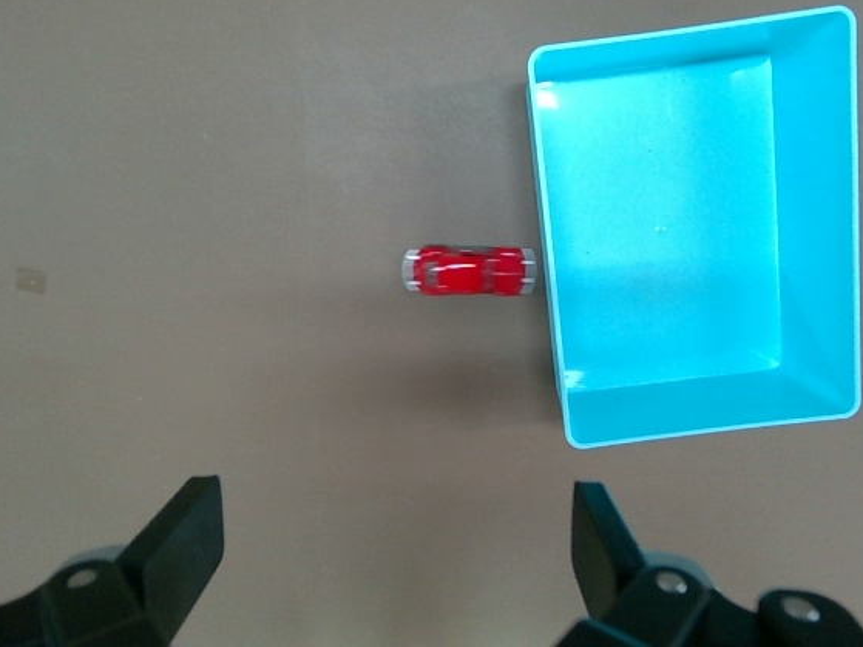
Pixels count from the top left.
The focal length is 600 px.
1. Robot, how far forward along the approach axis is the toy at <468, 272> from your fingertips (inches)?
14.7
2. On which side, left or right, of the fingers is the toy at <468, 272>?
right
